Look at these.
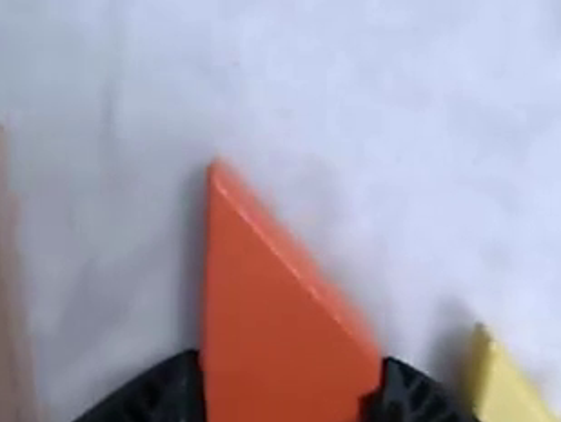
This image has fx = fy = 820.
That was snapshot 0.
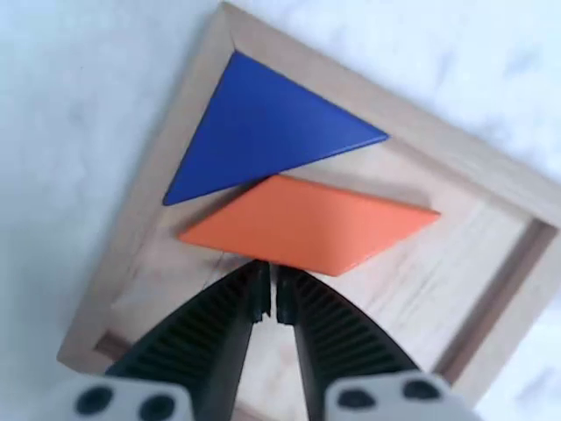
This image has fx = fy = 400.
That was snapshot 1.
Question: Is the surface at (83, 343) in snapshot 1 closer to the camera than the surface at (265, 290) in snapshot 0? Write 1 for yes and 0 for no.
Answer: 0

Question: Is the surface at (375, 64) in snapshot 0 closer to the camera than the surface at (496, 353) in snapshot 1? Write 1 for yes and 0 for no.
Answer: 1

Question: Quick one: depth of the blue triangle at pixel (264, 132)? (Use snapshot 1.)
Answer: 4.9 inches

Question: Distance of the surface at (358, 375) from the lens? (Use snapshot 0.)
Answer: 4.7 inches

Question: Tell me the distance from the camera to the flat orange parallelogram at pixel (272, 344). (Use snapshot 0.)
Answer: 4.7 inches

